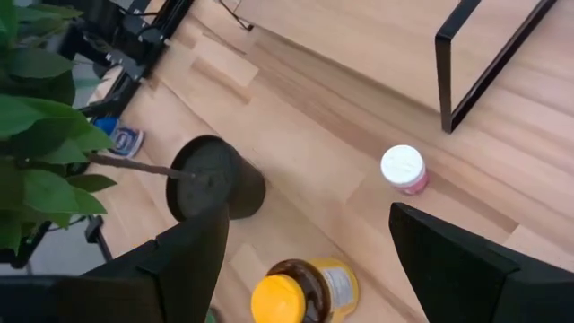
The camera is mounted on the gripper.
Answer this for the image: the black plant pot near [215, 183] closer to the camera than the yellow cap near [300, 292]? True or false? false
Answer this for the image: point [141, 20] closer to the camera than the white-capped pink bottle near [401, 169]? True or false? false
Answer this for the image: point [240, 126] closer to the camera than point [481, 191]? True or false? false
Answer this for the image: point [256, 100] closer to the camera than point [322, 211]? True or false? false
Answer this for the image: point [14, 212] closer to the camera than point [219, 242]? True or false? false
